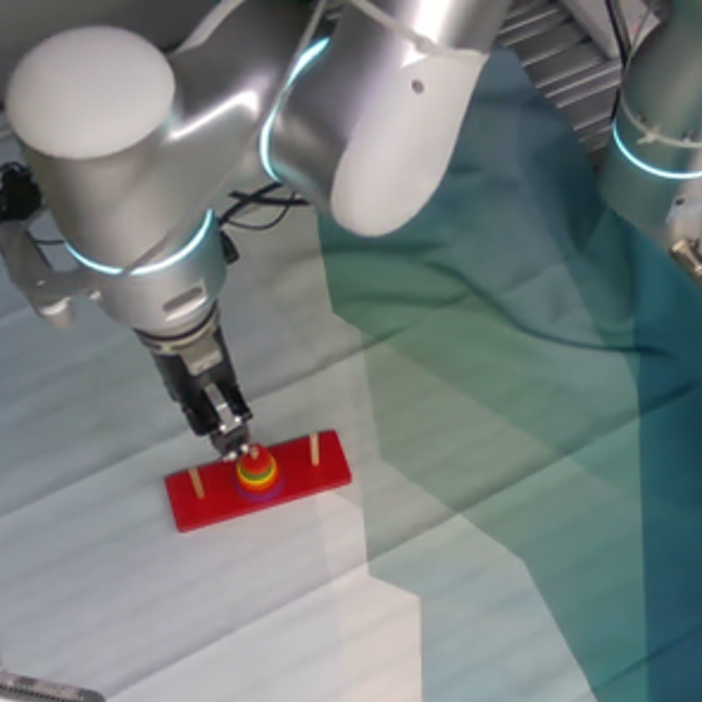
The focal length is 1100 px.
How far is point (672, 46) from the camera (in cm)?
97.3
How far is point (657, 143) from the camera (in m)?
1.058
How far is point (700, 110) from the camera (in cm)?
100.9
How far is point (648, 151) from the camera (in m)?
1.072
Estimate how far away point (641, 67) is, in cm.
102.0
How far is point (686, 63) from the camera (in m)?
0.971
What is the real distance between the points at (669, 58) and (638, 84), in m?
0.052
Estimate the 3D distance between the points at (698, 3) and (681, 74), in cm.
8.1
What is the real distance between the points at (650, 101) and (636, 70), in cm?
3.3
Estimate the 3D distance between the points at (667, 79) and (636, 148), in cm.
9.4
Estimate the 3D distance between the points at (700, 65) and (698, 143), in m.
0.098
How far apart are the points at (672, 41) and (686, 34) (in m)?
0.021
